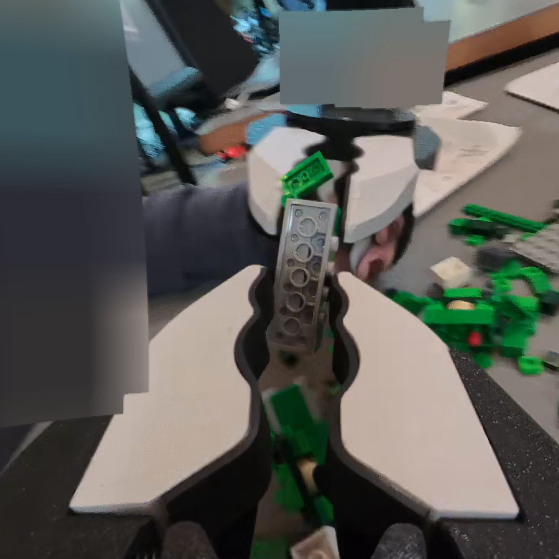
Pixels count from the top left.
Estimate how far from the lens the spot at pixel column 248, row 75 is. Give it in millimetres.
I'd say 1116 millimetres.
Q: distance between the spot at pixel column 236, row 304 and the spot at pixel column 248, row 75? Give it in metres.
approx 1.138 metres
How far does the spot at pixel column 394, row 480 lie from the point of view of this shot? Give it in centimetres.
I'd estimate 6.4 centimetres.
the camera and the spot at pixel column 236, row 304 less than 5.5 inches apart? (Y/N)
Y.
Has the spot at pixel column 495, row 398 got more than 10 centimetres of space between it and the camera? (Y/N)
N.
